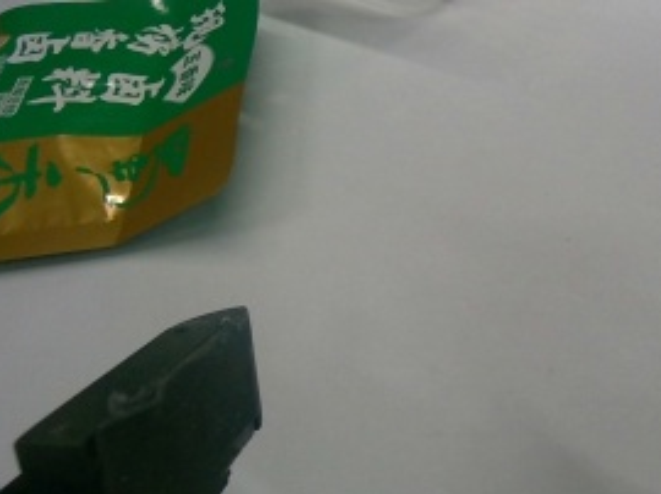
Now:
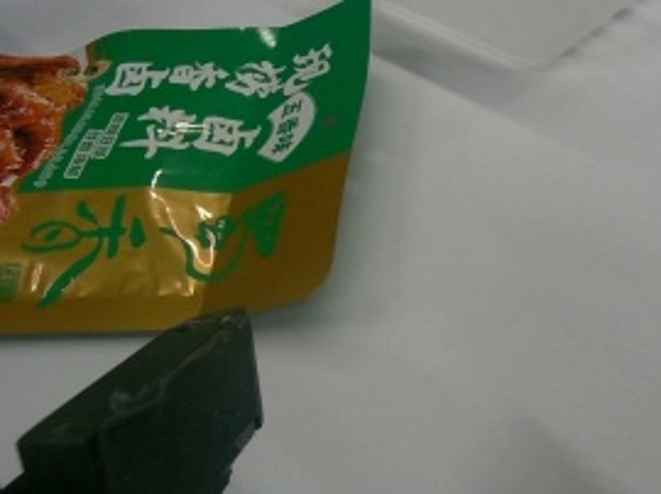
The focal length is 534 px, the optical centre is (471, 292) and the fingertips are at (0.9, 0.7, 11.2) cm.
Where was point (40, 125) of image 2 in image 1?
out of view
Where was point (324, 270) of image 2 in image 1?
[225, 172]
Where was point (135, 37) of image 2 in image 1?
[31, 13]
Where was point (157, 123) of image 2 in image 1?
[63, 82]
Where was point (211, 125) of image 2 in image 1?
[117, 81]
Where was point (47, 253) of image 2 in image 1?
out of view
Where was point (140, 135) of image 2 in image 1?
[47, 93]
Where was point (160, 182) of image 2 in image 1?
[71, 130]
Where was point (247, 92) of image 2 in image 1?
[149, 51]
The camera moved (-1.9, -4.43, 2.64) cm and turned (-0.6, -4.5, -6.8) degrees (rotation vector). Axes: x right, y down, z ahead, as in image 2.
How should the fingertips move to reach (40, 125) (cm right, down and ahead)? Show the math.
Same point in image 1: out of view, so can't triangulate
Depth ≈ 22.0 cm
Right of the camera ≈ -18.0 cm
Down from the camera ≈ -7.0 cm
From the fingertips = (right, down, depth) - fingertips = (-18.0, -7.0, 22.0) - (0.9, 0.7, 11.2) = (-18.9, -7.7, 10.8) cm
Between the fingers? no
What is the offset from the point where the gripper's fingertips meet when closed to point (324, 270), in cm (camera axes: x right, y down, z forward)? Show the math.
Same point in image 1: (225, 172)
Lens distortion: small
With the camera's turn undone = (225, 172) rotated by (0.6, 4.5, 6.8) degrees = (289, 145)
Shift in y = 145 - 270 = -125 px
Pixels from centre = 145 - 292 = -147 px
Depth = (focal length * move down - pixels from centre * move ahead) / shift = (534 * (-4.43) - (-147) * 2.64) / (-125) = (-2365.62 - (-388.08)) / (-125) = -1977.54 / (-125) = 15.8 cm
Right of the camera = (x - centre x) * depth / focal length = (324 - 471) * 15.8 / 534 = -4.3 cm
Down from the camera = (y - centre y) * depth / focal length = (270 - 292) * 15.8 / 534 = -0.7 cm
From the fingertips = (right, down, depth) - fingertips = (-4.3, -0.7, 15.8) - (0.9, 0.7, 11.2) = (-5.2, -1.4, 4.6) cm
Between the fingers? no
